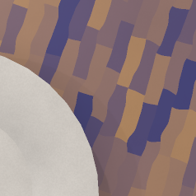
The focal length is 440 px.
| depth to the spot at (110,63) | 23.7 cm |
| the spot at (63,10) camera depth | 23.4 cm |
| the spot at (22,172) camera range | 22.2 cm |
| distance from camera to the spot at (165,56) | 24.1 cm |
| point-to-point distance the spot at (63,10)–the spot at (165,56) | 6.0 cm |
